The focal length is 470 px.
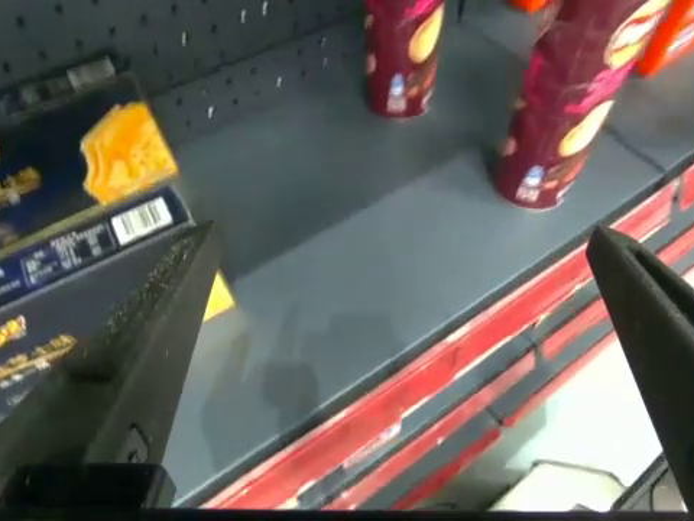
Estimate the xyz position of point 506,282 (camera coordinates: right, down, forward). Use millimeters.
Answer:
(124, 17, 362)

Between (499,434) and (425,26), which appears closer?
(425,26)

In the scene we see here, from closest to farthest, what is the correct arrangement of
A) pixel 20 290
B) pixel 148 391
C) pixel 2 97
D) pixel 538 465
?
1. pixel 148 391
2. pixel 20 290
3. pixel 2 97
4. pixel 538 465

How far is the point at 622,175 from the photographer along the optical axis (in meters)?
0.416

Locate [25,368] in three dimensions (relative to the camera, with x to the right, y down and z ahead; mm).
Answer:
(-186, 63, 282)

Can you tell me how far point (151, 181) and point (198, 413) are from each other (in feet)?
0.701

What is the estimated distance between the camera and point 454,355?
1.146 feet

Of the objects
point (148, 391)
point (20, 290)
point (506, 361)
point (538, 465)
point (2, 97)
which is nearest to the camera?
point (148, 391)

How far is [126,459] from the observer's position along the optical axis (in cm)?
7.7

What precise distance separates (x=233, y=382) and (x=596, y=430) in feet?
4.006

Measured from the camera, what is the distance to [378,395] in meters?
0.324

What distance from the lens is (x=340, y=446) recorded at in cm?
32.5

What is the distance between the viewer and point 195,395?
32.4 cm

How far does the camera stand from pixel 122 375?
7.9 centimetres

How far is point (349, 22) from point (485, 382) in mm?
546

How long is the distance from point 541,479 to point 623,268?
1.113 metres

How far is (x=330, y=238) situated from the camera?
389 millimetres

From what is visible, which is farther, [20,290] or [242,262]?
[242,262]

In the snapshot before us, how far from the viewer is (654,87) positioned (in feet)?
1.591

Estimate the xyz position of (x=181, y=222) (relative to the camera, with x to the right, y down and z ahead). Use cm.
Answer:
(-9.1, -2.1, 26.9)

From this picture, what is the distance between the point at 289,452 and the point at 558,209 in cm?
28.9

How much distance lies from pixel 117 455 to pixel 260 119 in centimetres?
42.7
